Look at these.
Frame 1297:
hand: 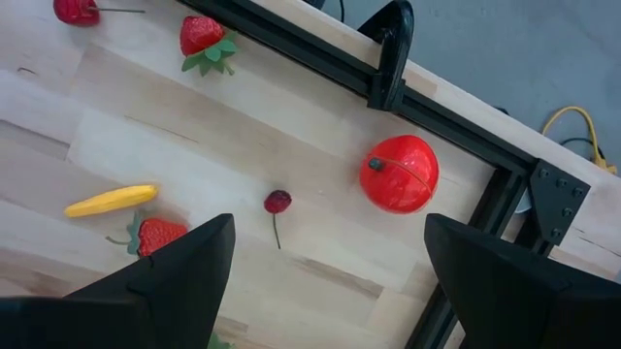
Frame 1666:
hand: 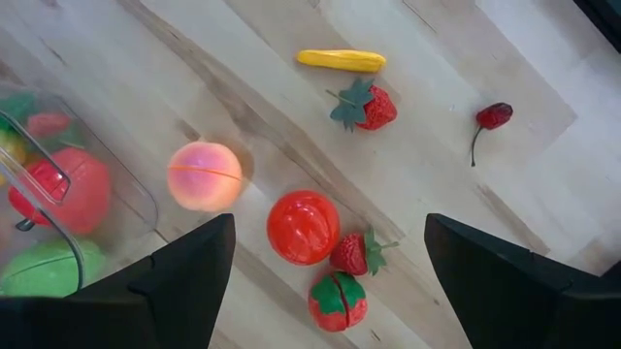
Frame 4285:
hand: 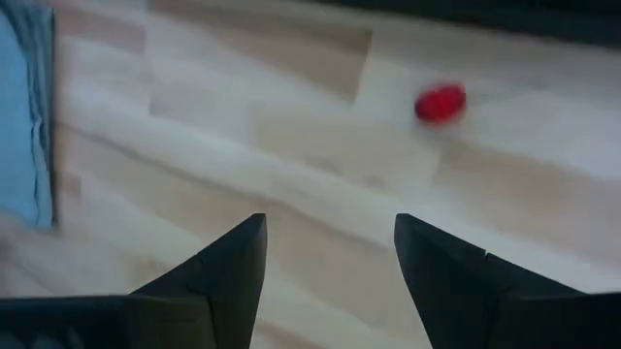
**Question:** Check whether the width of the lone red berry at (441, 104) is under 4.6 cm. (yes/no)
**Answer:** Yes.

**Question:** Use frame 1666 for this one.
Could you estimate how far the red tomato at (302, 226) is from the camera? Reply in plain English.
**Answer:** Roughly 22.4 cm.

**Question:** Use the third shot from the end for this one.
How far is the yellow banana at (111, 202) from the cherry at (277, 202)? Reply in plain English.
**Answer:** About 12.3 cm.

